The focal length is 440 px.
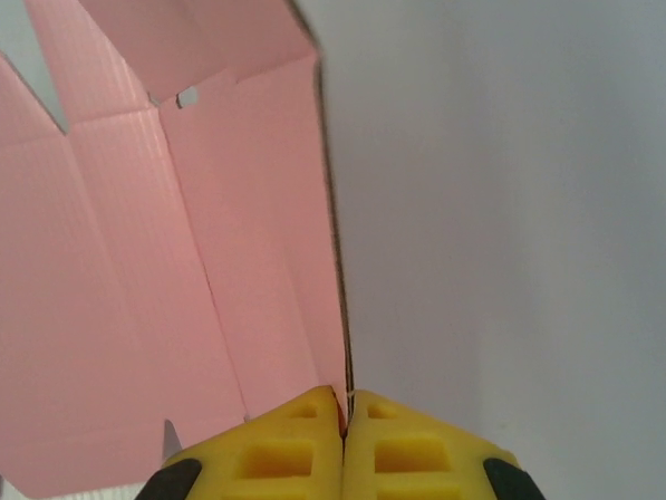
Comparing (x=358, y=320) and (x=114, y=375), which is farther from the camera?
(x=358, y=320)

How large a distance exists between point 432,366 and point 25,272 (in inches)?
8.73

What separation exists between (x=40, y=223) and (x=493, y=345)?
25.6 centimetres

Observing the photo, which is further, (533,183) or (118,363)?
(533,183)

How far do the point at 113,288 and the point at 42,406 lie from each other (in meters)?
0.07

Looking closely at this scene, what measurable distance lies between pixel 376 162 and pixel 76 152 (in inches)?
6.78

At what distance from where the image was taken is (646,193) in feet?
1.01

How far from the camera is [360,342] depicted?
26.7 centimetres

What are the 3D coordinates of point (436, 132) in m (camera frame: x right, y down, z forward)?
(0.070, -0.080, 0.293)

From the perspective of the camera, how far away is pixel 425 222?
0.28m

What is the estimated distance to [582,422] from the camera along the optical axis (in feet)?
0.91

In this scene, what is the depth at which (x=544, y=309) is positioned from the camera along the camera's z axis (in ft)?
0.94

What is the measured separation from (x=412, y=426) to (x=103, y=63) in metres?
0.18

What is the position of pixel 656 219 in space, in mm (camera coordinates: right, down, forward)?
(231, -22, 305)

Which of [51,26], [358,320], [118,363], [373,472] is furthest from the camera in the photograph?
[358,320]

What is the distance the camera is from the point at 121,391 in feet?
0.72

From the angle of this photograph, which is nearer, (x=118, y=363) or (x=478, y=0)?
(x=118, y=363)

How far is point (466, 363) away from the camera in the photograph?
27.4 cm

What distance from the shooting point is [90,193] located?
7.23 inches

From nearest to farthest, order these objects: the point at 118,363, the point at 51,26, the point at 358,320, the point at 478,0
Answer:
the point at 51,26 < the point at 118,363 < the point at 358,320 < the point at 478,0

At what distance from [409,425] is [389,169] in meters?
0.23

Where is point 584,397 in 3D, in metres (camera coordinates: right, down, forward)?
(0.163, 0.096, 0.280)

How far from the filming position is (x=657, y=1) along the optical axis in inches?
13.06
